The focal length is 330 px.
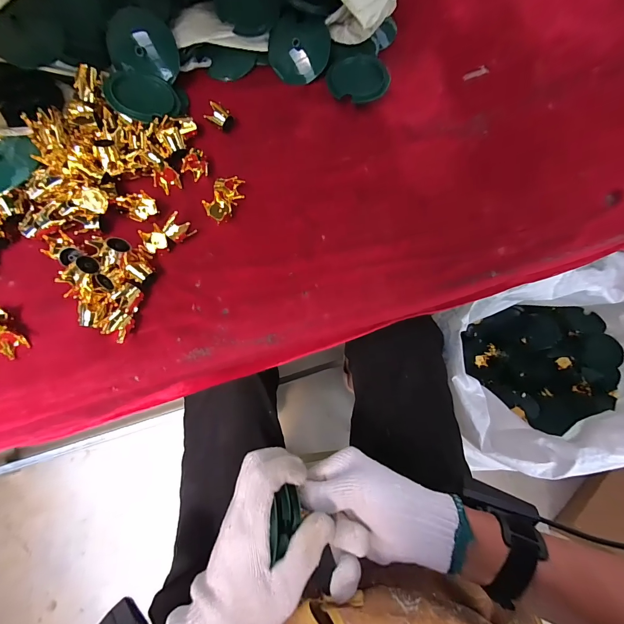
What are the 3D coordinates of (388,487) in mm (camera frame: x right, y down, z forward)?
(67, 154, 286)

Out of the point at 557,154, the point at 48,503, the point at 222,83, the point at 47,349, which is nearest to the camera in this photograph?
the point at 47,349

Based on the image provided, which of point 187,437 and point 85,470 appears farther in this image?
point 85,470

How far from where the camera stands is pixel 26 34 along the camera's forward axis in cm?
34.7

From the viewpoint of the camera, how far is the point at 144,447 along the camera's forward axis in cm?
105.5

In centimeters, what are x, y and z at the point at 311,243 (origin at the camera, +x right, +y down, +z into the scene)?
(0.0, -7.4, 35.4)

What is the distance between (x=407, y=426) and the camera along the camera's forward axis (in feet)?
1.302

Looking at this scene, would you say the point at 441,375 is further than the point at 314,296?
Yes

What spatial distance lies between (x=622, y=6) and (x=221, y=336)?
0.679m

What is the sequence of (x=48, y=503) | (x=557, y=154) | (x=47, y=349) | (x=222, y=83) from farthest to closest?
1. (x=48, y=503)
2. (x=222, y=83)
3. (x=557, y=154)
4. (x=47, y=349)

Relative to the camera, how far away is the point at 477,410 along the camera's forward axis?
0.472 m

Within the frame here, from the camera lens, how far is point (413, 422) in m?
0.397

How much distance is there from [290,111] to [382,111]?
112 mm

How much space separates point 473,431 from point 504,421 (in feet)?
0.495

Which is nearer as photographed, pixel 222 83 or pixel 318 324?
pixel 318 324

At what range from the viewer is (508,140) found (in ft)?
1.269

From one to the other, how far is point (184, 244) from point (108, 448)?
0.968 m

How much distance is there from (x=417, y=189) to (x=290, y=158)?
0.152 meters

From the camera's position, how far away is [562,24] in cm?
43.1

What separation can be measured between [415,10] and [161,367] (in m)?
0.561

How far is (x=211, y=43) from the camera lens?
0.392 meters

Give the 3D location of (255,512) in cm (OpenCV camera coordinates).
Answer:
(-4.5, 16.0, 26.2)

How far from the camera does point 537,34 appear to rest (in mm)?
430
